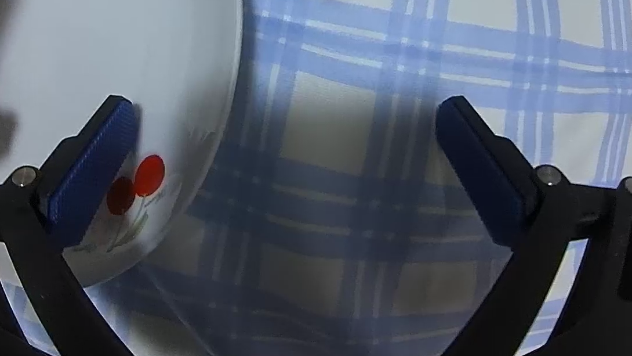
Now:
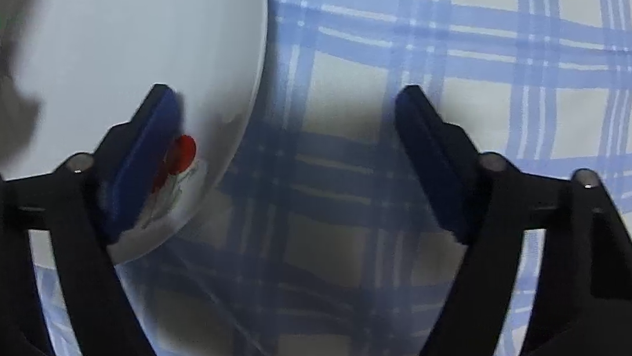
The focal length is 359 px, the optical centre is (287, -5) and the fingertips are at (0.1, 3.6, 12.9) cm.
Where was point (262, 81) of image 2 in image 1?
[236, 102]
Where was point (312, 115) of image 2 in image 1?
[291, 140]
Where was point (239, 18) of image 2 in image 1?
[215, 34]
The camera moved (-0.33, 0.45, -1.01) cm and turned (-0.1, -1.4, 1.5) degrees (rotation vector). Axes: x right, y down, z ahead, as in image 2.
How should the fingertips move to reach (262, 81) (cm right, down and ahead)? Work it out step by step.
In image 1: (236, 102)
Lens distortion: too large to triangulate
Depth by eye ≈ 12.2 cm
Right of the camera = (x − centre x) × depth ÷ focal length = (262 − 287) × 12.2 ÷ 359 = -0.8 cm
Down from the camera = (y − centre y) × depth ÷ focal length = (81 − (-5)) × 12.2 ÷ 359 = 2.9 cm
Offset = (right, down, depth) − fingertips = (-0.8, 2.9, 12.2) − (0.1, 3.6, 12.9) = (-0.9, -0.7, -0.7) cm
Would the fingertips close on that exact spot? yes
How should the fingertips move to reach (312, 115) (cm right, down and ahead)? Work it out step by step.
In image 1: (291, 140)
Lens distortion: too large to triangulate
Depth by eye ≈ 11.5 cm
Right of the camera ≈ 0.9 cm
Down from the camera ≈ 4.0 cm
Offset = (right, down, depth) − fingertips = (0.9, 4.0, 11.5) − (0.1, 3.6, 12.9) = (0.8, 0.4, -1.4) cm
Would the fingertips close on that exact spot? yes
